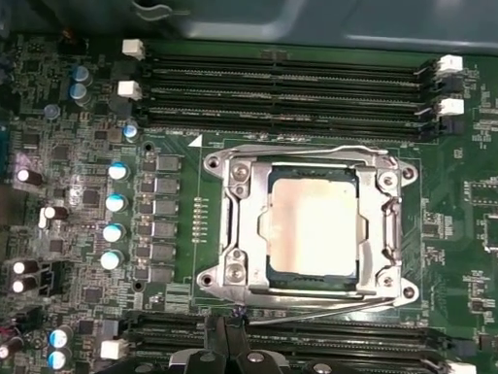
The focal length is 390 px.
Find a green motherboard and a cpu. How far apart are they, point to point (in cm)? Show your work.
Green motherboard: pixel (84, 265), depth ≈ 18.4 cm
Cpu: pixel (314, 223), depth ≈ 17.7 cm
Difference across the image ≈ 10.9 cm
Depth difference = 18.4 - 17.7 = 0.7 cm
Straight-line distance = √(difference across the image² + depth difference²) = √(10.9² + 0.7²) = 10.9 cm
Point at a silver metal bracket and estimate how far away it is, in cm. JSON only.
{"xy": [229, 225], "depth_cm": 18.1}
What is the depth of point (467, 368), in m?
0.158
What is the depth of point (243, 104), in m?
0.189
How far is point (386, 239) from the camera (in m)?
0.177
